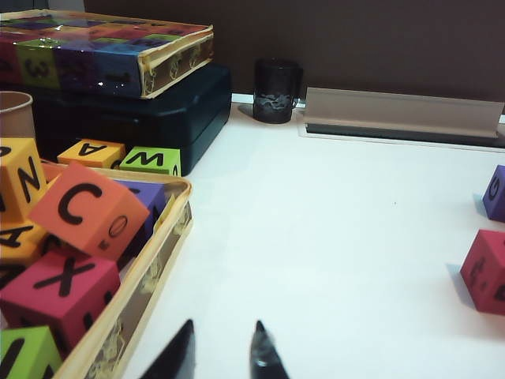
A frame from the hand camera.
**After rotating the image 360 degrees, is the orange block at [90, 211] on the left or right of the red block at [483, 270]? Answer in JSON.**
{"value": "left"}

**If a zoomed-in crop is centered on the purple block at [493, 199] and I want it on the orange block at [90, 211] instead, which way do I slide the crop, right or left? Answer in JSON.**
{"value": "left"}

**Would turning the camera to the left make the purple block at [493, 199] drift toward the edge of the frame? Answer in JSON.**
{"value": "yes"}

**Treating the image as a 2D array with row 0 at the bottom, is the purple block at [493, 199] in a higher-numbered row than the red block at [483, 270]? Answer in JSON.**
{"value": "yes"}

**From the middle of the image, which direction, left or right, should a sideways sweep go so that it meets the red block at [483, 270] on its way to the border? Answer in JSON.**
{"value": "right"}

